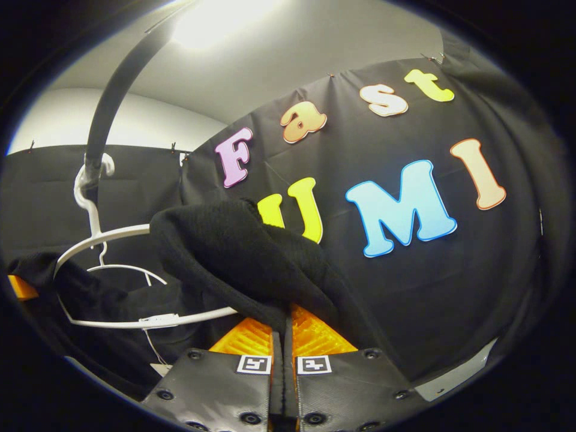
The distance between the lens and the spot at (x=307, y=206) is 0.732 metres.
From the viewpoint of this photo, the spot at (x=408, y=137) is 0.548 metres away.
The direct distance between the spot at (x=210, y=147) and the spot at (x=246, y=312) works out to 1.209 metres.
